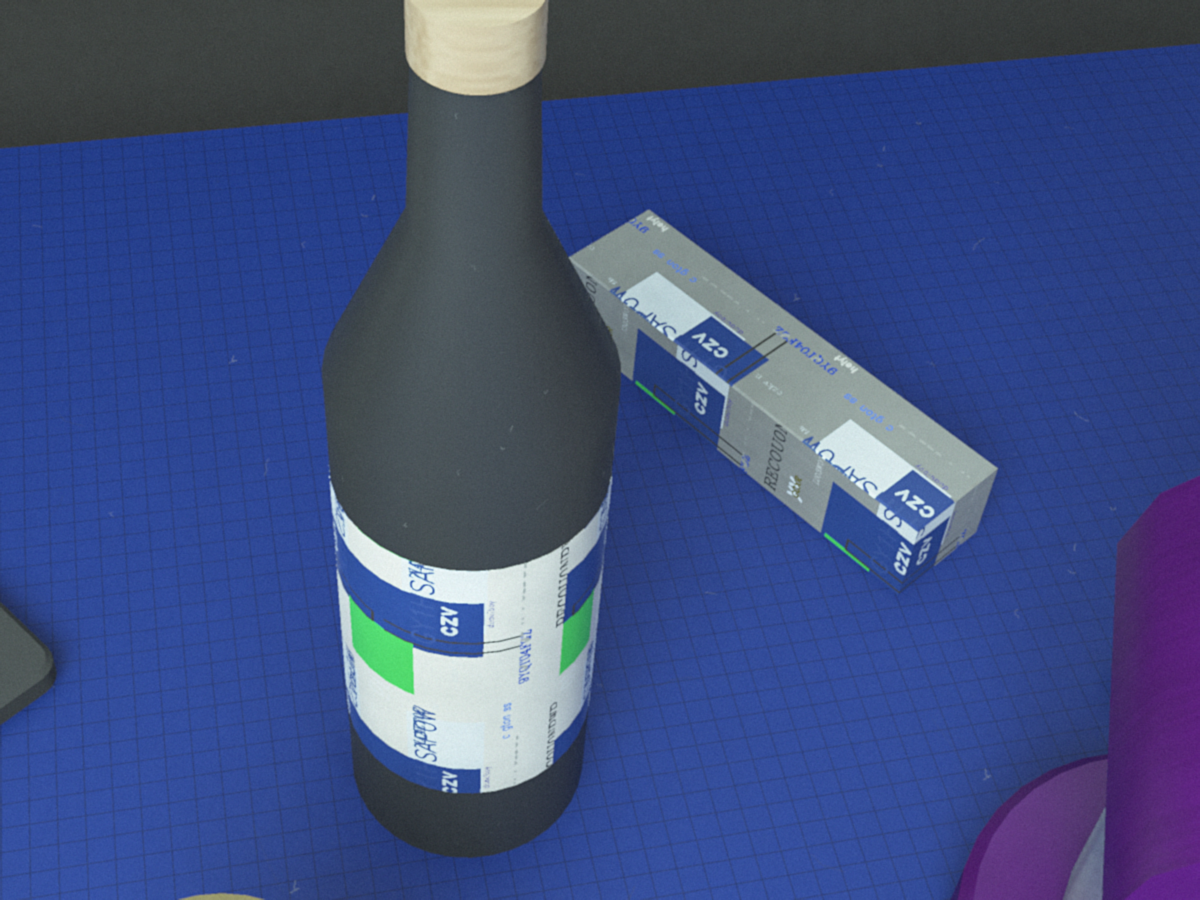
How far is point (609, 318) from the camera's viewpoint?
71.1 centimetres

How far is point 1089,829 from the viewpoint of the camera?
0.563 meters

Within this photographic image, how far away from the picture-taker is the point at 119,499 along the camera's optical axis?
2.193 feet

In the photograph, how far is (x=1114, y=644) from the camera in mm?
479

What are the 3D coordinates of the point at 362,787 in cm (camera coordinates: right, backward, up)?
(-7.6, -58.7, -10.8)

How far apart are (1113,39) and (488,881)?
0.676 meters

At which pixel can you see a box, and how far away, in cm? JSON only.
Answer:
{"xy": [785, 403], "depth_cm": 66.7}

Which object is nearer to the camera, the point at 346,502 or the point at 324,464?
the point at 346,502

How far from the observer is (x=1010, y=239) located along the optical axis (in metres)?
0.791

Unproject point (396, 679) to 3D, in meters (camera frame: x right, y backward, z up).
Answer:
(-0.057, -0.515, -0.064)

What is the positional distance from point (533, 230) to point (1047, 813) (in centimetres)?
26.5

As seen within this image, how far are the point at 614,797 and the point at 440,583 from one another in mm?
156

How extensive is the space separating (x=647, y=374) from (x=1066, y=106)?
0.910 ft

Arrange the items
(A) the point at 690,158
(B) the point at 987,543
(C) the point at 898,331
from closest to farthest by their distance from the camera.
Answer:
(B) the point at 987,543 → (C) the point at 898,331 → (A) the point at 690,158

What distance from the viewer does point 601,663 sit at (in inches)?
24.96

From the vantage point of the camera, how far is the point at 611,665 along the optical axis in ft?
2.079

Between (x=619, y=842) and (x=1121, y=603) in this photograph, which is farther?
(x=619, y=842)

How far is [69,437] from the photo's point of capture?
686 millimetres
